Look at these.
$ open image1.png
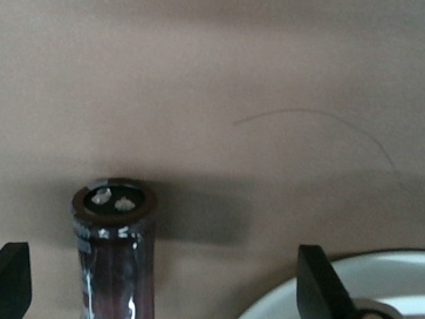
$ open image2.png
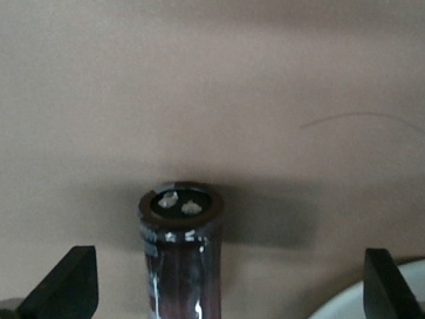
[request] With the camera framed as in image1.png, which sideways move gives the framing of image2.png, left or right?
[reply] Left.
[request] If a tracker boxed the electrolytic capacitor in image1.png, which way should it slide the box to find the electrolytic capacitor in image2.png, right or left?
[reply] Right.
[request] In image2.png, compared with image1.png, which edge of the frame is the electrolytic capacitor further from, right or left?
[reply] Left.
